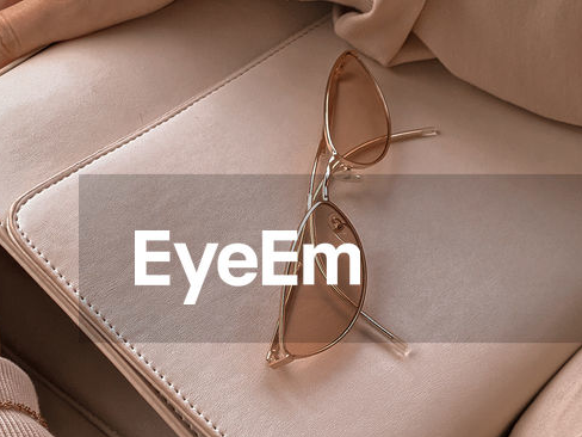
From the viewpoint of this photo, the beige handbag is 0.54 m away.
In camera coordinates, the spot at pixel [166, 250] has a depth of 0.52 m.
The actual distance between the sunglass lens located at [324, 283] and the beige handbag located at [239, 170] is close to 0.06 m.
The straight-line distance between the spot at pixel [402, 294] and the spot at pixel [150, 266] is 0.10 m.
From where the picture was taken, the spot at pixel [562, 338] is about 0.54 m away.
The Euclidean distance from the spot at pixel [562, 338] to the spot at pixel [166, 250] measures 0.17 m.
